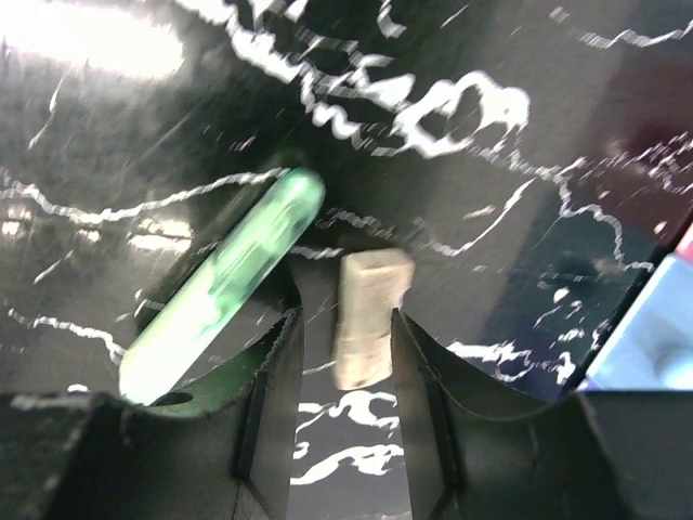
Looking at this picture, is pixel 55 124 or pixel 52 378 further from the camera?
pixel 52 378

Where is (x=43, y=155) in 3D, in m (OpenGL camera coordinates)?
(-0.078, 0.028, -0.107)

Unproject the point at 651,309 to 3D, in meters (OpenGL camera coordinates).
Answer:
(0.136, -0.020, -0.190)

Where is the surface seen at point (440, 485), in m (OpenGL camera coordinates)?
(0.014, -0.036, -0.068)

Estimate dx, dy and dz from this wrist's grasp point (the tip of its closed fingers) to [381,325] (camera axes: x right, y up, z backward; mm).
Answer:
(13, -3, -6)

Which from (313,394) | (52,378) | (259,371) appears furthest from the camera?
(313,394)

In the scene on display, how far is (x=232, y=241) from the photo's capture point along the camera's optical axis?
11.8cm

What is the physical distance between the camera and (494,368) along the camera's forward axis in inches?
7.87

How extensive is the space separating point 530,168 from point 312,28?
8.6cm

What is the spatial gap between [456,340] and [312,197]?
102mm

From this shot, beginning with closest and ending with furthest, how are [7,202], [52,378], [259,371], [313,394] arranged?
[259,371], [7,202], [52,378], [313,394]

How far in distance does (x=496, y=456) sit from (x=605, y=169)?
14.2cm

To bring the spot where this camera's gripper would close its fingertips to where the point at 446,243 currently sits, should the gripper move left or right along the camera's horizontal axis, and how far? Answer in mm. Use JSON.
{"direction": "right", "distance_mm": 36}

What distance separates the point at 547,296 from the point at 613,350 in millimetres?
57

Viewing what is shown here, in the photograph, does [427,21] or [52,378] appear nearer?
[427,21]

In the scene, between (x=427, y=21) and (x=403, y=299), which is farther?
(x=403, y=299)

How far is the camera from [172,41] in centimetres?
10.1

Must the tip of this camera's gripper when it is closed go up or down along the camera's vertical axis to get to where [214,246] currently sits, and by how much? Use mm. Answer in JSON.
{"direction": "up", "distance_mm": 25}

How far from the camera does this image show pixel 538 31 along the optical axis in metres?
0.12

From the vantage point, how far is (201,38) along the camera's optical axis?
0.10m

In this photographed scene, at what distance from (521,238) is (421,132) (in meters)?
0.06

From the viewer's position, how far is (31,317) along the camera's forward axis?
129 millimetres

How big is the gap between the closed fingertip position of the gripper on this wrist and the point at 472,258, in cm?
5.4

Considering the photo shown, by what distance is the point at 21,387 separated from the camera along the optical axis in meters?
0.14

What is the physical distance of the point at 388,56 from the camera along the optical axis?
0.378ft

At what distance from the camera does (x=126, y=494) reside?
40mm

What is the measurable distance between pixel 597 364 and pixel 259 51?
210mm
